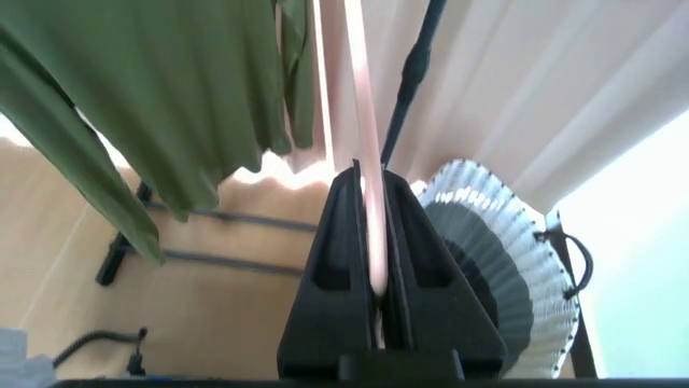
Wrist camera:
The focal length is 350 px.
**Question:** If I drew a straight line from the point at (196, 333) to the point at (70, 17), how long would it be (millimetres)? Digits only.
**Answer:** 838

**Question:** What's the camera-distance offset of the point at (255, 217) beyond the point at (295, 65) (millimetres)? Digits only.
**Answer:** 451

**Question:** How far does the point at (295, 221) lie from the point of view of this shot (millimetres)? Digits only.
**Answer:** 1164

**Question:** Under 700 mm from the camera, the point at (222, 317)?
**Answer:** no

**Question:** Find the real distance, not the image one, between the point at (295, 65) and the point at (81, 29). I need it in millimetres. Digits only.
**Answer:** 360

